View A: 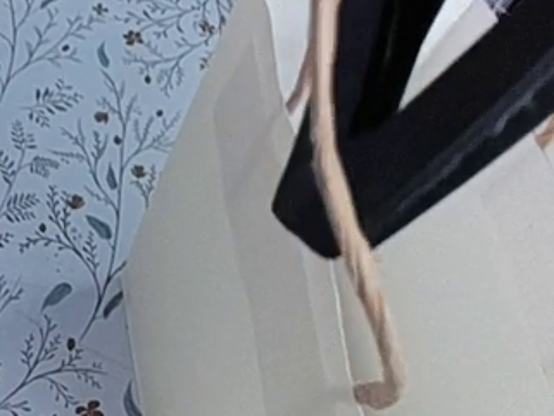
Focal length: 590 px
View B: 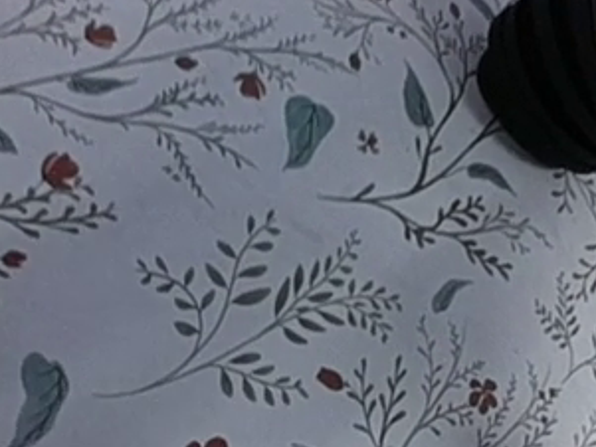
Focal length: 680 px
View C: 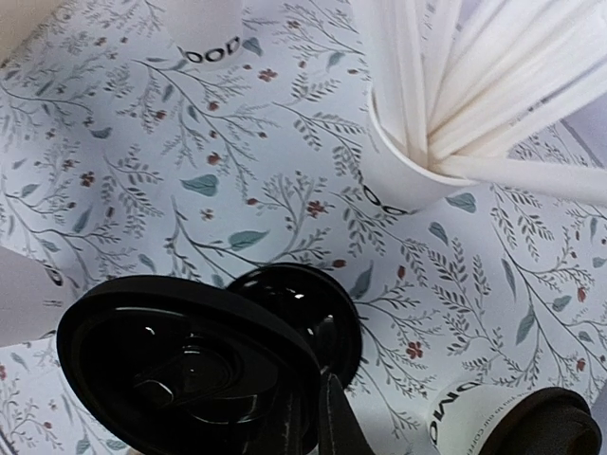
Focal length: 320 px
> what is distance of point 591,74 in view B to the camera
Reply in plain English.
Point 591,74 in view B appears at a camera distance of 241 mm.
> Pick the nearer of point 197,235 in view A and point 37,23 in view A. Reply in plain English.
In the comparison between point 197,235 in view A and point 37,23 in view A, the closer to the camera is point 197,235 in view A.
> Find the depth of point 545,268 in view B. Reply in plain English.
Seen from the camera, point 545,268 in view B lies at a depth of 272 mm.
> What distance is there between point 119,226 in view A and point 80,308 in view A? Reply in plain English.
The 3D distance between point 119,226 in view A and point 80,308 in view A comes to 69 mm.
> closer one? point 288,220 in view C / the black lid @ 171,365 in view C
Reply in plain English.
Checking point 288,220 in view C against the black lid @ 171,365 in view C, the one with less depth is the black lid @ 171,365 in view C.
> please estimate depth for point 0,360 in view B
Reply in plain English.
Relative to the camera, point 0,360 in view B sits at a depth of 160 mm.
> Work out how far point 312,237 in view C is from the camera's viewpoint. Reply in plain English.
In camera coordinates, point 312,237 in view C has a depth of 251 mm.
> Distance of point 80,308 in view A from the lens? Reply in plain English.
The distance between the lens and point 80,308 in view A is 373 mm.
